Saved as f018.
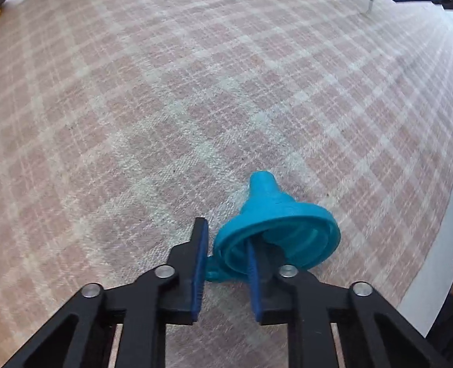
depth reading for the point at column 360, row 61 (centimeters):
22.7
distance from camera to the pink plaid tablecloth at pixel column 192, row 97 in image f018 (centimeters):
17.2
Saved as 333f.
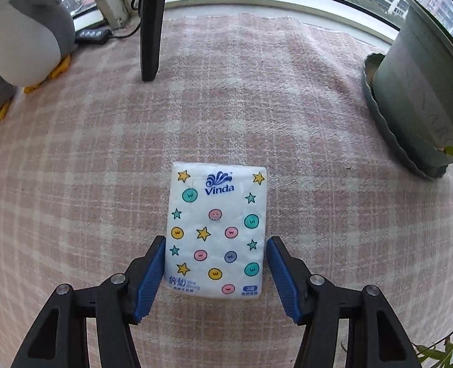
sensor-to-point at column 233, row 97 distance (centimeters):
14.8
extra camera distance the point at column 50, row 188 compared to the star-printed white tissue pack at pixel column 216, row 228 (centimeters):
3.4
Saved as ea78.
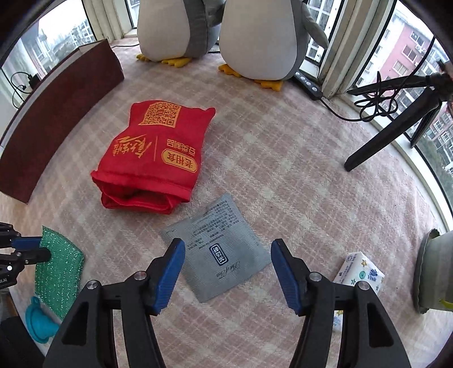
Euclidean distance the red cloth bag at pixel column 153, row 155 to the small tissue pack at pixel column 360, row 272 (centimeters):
20.7
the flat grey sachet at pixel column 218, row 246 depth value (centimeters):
14.5
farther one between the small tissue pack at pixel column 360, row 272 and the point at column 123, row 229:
point at column 123, row 229
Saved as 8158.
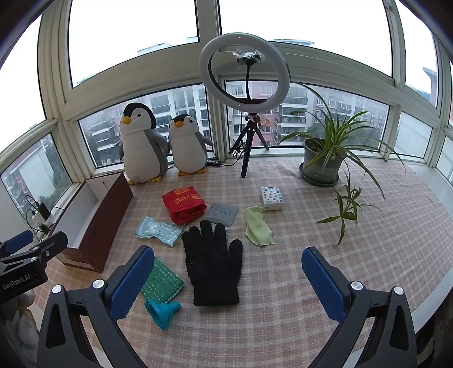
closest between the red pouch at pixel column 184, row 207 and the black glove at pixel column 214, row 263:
black glove
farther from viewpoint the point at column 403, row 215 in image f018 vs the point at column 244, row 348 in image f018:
point at column 403, row 215 in image f018
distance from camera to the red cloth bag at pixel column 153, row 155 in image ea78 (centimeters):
13.1
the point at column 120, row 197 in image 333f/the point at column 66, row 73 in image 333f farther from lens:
point at column 66, row 73 in image 333f
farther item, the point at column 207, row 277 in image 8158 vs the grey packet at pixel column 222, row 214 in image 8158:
grey packet at pixel column 222, row 214 in image 8158
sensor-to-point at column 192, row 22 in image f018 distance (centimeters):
20.2
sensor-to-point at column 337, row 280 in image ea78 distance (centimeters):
12.8
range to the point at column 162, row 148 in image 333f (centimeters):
14.0
